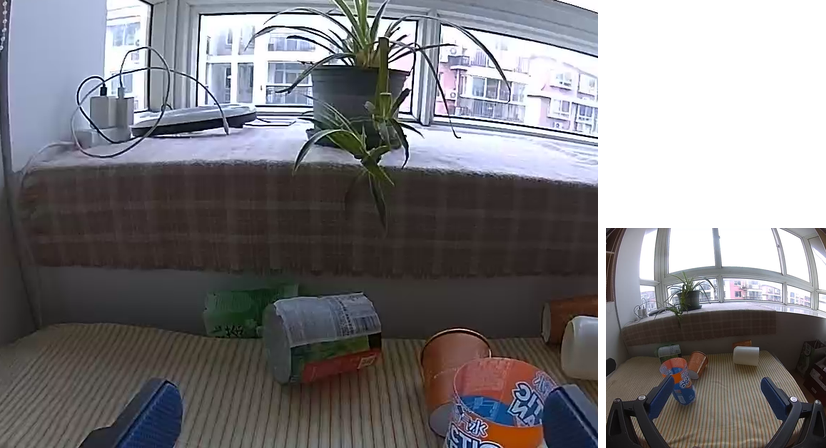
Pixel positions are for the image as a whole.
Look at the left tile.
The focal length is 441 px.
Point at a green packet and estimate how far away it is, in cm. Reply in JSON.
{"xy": [235, 310], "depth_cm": 49.1}
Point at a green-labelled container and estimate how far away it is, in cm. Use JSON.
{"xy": [321, 337], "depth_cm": 39.0}
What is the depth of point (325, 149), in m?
0.54
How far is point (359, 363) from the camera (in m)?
0.42
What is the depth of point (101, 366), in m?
0.41
